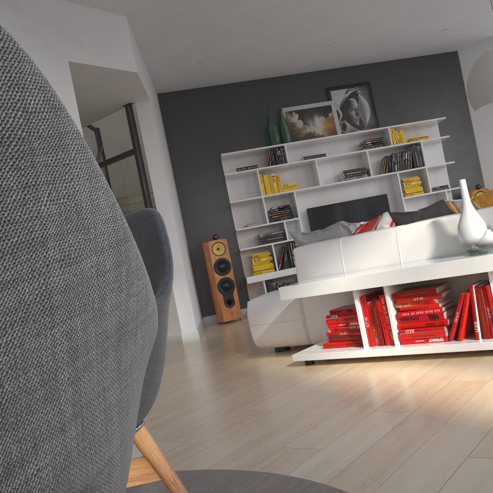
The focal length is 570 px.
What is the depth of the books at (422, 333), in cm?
311.6
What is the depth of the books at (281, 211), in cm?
728.9
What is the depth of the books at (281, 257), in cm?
728.5
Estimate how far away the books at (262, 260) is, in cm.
725.3
